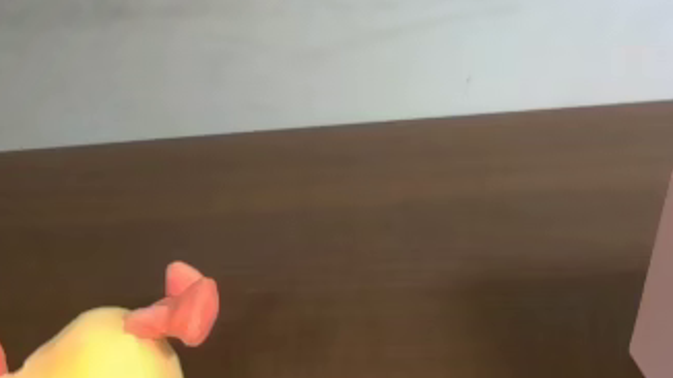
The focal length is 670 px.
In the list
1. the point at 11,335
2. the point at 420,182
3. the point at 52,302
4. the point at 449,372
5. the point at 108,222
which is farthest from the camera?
the point at 420,182

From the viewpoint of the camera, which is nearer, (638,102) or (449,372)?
(449,372)

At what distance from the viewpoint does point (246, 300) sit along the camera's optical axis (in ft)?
1.31

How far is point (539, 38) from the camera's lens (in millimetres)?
604

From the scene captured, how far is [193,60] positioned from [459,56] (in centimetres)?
23.3

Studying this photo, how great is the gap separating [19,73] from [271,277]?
334mm

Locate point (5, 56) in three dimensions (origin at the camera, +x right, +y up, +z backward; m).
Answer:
(-0.296, 0.118, -0.572)

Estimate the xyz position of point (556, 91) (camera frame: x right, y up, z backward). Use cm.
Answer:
(19.3, 8.5, -62.7)

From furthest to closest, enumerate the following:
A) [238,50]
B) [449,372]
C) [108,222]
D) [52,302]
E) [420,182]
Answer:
[238,50]
[420,182]
[108,222]
[52,302]
[449,372]

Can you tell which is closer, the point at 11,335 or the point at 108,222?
the point at 11,335

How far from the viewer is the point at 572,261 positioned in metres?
0.42

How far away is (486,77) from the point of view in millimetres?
617

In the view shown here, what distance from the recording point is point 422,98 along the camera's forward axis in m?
0.62

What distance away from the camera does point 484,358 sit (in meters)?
0.35

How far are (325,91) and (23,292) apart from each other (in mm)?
315

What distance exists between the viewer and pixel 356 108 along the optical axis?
2.037ft

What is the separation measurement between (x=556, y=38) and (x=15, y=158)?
0.50 m

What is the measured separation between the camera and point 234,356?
1.167ft

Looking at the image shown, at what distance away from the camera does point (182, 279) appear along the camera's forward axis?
31.9cm

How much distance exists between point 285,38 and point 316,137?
3.56 inches

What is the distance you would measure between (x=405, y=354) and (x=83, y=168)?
1.161 ft

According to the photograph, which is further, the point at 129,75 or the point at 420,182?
the point at 129,75

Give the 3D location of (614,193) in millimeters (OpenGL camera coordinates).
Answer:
(193, -4, -496)
